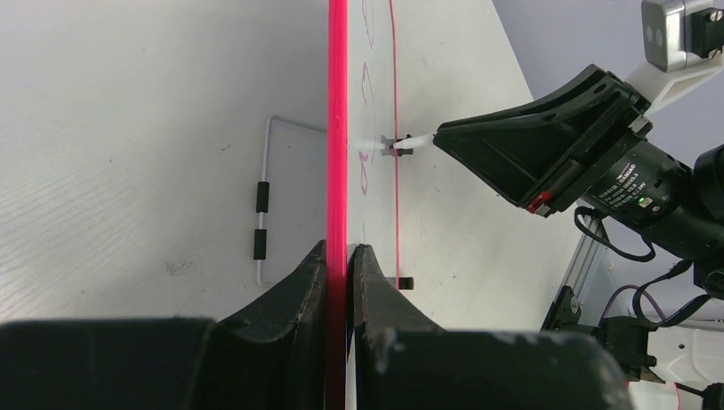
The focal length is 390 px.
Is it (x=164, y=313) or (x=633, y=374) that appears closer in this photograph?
(x=164, y=313)

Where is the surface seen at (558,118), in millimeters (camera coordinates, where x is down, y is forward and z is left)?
(-56, 251, -127)

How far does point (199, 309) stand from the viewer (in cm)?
29.5

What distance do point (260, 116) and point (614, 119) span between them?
0.889 feet

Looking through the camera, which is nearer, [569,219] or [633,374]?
[633,374]

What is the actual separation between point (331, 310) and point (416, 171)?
1.232 feet

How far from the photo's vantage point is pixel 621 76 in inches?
24.63

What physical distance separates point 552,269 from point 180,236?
0.60m

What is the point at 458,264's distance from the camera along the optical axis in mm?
503

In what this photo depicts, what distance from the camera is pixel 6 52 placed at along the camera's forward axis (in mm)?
239

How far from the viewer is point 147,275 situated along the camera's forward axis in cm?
27.5

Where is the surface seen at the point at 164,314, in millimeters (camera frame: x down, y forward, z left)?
(81, 279, 145)

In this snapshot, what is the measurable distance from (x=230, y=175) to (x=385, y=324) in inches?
12.21

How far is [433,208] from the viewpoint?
1.579 feet

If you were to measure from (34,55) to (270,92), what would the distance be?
0.553ft

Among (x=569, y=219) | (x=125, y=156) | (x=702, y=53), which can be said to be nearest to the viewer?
(x=702, y=53)

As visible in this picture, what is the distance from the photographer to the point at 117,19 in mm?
280

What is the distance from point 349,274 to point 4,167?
0.25 m

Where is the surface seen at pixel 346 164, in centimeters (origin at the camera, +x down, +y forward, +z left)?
(-1.2, 11.8, 0.5)

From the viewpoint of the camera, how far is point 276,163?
1.146 feet

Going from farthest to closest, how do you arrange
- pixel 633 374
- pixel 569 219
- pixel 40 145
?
pixel 569 219, pixel 633 374, pixel 40 145

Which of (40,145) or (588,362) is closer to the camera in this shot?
(588,362)

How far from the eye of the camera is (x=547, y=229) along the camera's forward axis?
66.6 cm
